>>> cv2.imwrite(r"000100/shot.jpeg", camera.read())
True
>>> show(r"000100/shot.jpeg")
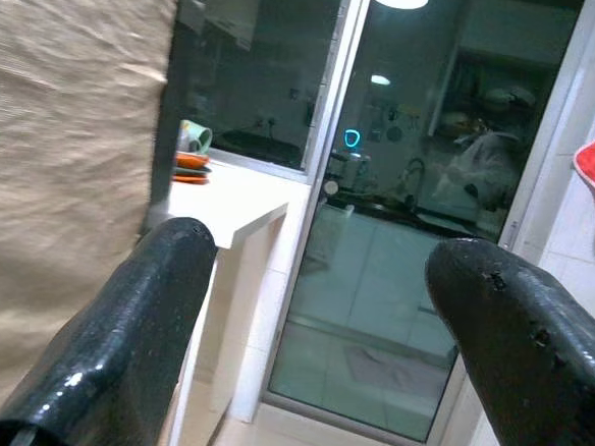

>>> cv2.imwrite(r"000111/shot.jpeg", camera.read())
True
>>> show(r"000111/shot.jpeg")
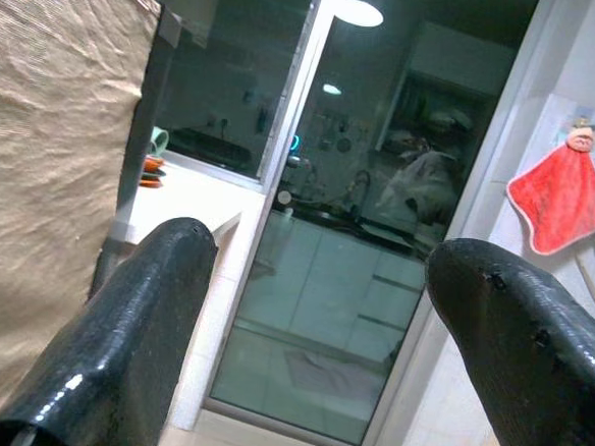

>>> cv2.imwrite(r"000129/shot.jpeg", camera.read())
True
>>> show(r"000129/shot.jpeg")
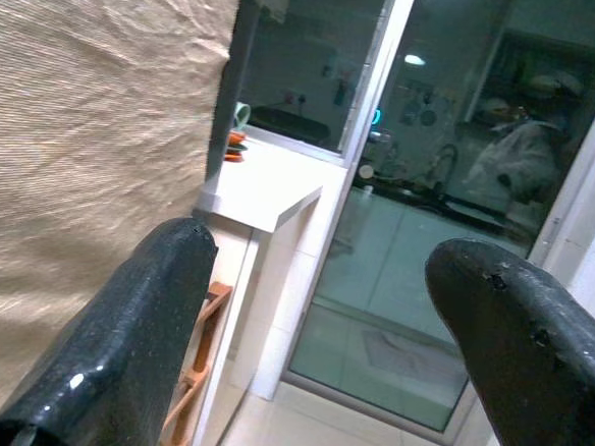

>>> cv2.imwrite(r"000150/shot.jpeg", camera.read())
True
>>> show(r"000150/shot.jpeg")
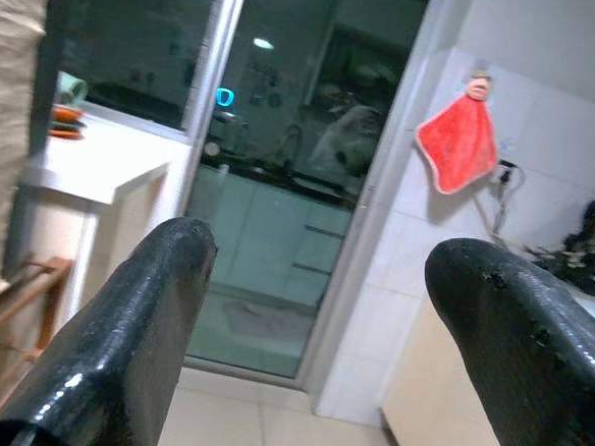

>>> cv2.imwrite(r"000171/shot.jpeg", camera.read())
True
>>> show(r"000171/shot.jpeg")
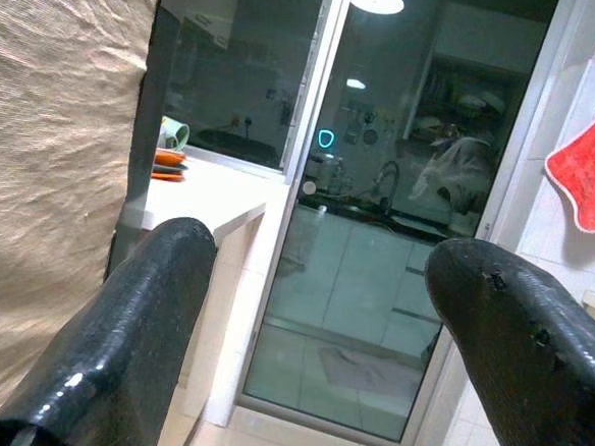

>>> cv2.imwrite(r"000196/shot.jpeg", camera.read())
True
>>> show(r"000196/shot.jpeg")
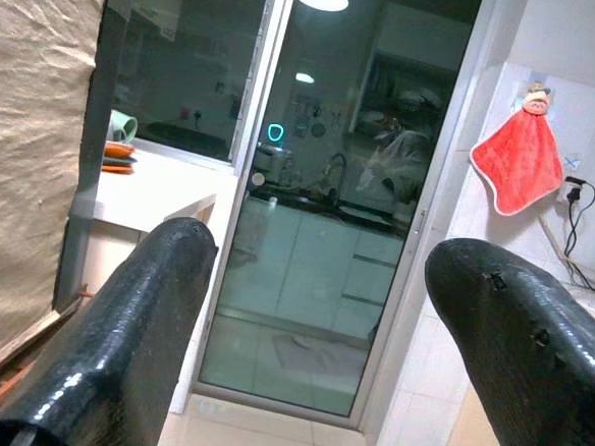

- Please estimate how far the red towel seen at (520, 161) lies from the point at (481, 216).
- 6.7 in
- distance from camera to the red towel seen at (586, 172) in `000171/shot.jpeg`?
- 38.3 in
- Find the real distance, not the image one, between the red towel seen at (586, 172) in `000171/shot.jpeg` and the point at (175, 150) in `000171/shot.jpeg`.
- 37.2 in
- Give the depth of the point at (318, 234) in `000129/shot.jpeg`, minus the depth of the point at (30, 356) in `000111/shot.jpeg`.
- 28.1 in
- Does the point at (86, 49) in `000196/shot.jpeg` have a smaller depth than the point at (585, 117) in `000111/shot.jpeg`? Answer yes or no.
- yes
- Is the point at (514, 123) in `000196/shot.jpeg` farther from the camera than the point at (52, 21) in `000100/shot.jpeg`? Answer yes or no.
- yes
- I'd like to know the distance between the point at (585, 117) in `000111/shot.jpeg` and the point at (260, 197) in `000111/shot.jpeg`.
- 32.6 in
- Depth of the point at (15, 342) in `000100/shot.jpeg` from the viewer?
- 13.2 in
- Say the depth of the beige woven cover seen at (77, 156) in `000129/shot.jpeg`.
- 10.8 in
